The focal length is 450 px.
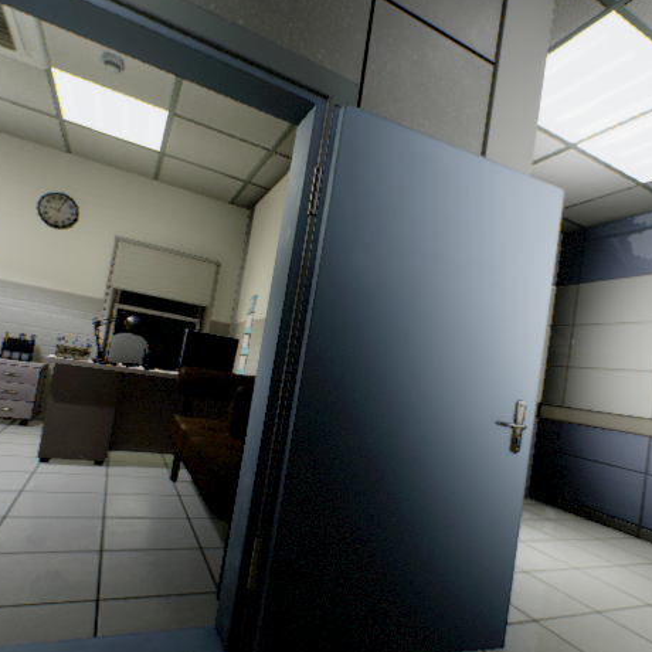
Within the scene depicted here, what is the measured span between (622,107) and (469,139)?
2032 millimetres

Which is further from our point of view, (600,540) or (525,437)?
(600,540)

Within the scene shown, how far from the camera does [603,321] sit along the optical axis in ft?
16.2

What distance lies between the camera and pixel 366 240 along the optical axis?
1711 mm

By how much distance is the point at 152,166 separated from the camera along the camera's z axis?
5825mm

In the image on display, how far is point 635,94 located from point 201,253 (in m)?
5.15

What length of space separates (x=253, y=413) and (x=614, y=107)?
11.2ft

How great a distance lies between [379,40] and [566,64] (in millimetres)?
1809

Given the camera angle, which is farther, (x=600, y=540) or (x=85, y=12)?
(x=600, y=540)

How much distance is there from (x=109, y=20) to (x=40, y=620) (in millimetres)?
2095

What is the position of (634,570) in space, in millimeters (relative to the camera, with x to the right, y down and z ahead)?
(2278, 1807, 3151)

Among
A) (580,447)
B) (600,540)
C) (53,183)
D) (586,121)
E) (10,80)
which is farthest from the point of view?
(53,183)

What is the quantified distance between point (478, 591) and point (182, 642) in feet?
3.85

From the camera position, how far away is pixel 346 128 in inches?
67.3

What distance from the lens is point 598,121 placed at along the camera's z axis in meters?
3.48

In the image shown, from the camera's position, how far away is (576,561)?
10.4 feet

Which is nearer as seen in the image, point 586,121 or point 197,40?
point 197,40

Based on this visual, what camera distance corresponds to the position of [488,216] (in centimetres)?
190

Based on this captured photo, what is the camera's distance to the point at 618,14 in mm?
2600

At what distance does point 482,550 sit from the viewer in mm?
1811

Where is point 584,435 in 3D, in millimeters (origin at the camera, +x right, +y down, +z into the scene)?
(2854, 1217, 4820)

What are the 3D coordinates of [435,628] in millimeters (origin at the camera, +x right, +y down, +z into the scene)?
(441, 1212, 1720)

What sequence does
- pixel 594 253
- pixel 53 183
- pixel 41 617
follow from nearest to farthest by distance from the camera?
1. pixel 41 617
2. pixel 594 253
3. pixel 53 183
